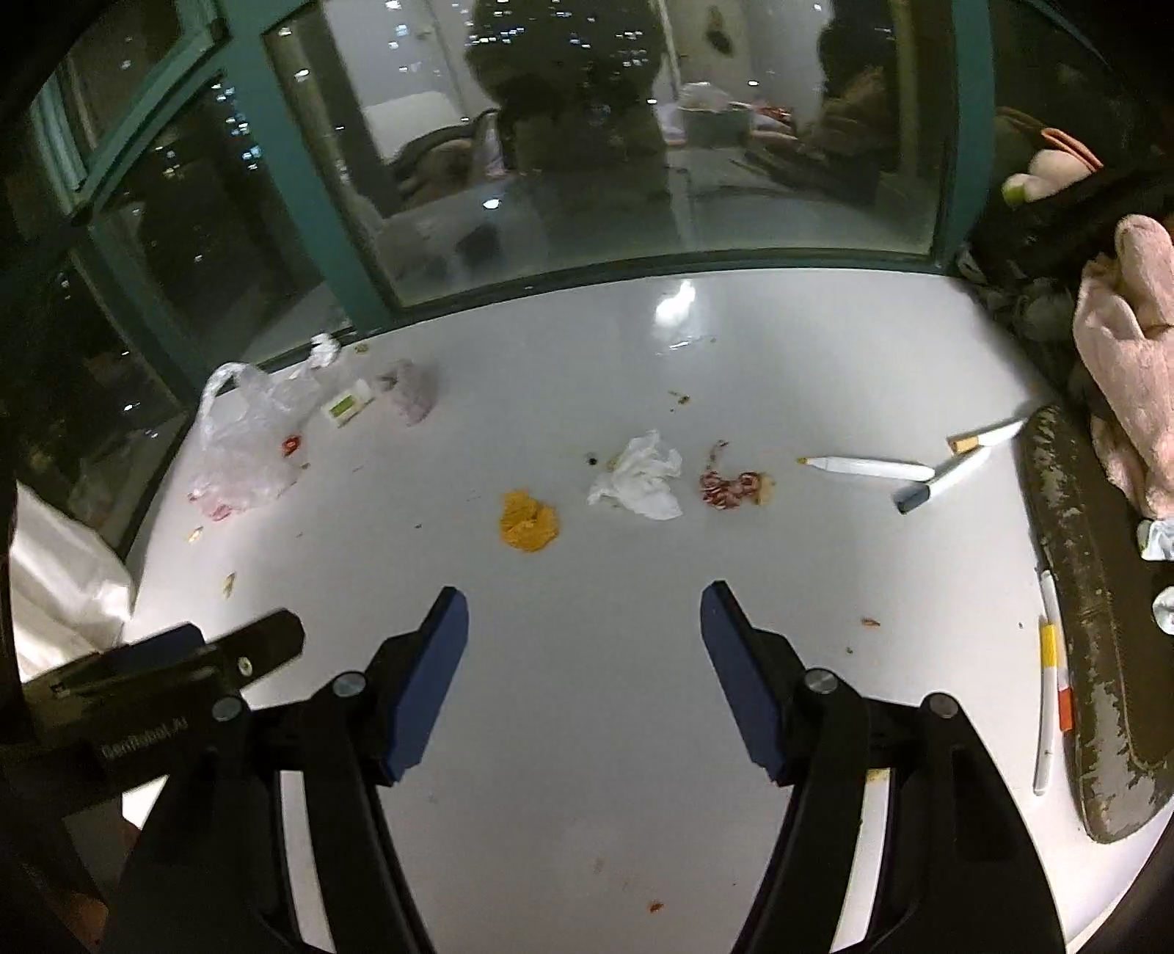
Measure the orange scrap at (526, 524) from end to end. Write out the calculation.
True span ≈ 4.1 cm
Edge pixels: (515, 548), (539, 500)
Span in the image = √((539 − 515)² + (548 − 500)²) = 54 px
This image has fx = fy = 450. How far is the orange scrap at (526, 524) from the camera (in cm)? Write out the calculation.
Depth = focal length × true span ÷ span in the image = 450 × 4.1 ÷ 54 = 34.2 cm
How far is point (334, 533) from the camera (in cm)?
37.7
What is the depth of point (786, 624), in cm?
25.0
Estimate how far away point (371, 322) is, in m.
0.571
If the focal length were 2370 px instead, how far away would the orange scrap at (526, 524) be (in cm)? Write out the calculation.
Depth = focal length × true span ÷ span in the image = 2370 × 4.1 ÷ 54 = 179.9 cm
